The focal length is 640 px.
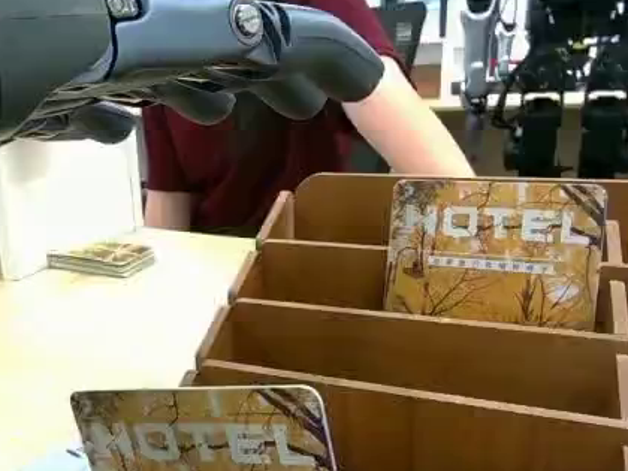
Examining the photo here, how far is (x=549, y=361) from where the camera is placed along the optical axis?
16.6cm

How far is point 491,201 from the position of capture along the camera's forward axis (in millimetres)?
188

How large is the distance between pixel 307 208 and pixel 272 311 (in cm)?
5.8

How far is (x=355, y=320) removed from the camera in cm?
17.6

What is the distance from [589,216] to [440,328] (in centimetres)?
5.1

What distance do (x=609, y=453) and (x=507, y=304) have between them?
0.05 meters

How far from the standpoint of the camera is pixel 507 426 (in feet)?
0.48

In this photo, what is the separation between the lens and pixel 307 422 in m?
0.11

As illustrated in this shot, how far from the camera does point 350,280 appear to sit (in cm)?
20.4

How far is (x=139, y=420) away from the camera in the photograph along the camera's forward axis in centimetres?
12.5

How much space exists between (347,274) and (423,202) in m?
0.03

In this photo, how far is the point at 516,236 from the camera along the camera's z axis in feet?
0.61

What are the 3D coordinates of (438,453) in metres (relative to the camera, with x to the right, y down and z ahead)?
(0.029, 0.052, 0.154)

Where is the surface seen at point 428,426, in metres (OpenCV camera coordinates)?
(0.026, 0.045, 0.153)

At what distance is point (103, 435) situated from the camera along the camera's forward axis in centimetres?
12.8

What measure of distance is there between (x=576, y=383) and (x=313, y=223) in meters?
0.10

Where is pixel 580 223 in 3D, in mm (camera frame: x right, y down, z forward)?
(70, -3, 184)
